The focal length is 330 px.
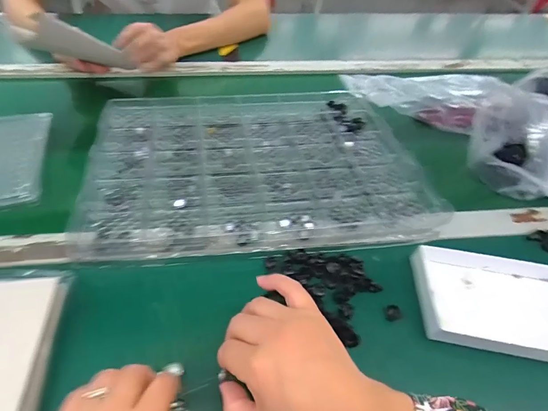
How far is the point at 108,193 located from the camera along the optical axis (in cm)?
39.5

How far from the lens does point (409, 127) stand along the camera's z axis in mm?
687

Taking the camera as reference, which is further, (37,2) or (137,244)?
(37,2)

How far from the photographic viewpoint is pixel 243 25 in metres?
0.79

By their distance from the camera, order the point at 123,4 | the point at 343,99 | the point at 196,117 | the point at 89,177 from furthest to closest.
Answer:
1. the point at 123,4
2. the point at 343,99
3. the point at 196,117
4. the point at 89,177

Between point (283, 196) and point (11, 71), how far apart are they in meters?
0.59

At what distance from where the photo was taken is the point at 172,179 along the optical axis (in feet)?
1.41

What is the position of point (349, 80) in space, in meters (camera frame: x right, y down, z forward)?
(0.152, -0.256, 0.692)

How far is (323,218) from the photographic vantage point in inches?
16.34

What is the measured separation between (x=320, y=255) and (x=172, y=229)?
6.94 inches

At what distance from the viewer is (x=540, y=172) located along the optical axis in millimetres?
425

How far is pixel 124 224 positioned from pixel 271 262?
177 mm

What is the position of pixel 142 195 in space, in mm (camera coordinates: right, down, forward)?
(-168, -13, 401)

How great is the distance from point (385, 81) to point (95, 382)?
1.981ft

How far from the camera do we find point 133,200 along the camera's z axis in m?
0.39

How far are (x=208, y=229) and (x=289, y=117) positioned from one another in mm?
281

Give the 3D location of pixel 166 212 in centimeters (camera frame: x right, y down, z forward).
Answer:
(-13.3, 0.9, 38.7)

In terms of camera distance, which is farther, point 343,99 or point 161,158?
point 343,99

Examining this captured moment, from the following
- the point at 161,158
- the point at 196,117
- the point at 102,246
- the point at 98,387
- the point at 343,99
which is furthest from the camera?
the point at 343,99

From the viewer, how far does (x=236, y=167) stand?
457 mm

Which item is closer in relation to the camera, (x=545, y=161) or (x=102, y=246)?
(x=102, y=246)

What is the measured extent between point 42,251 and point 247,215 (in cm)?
24.2

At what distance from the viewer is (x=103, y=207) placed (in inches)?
14.82
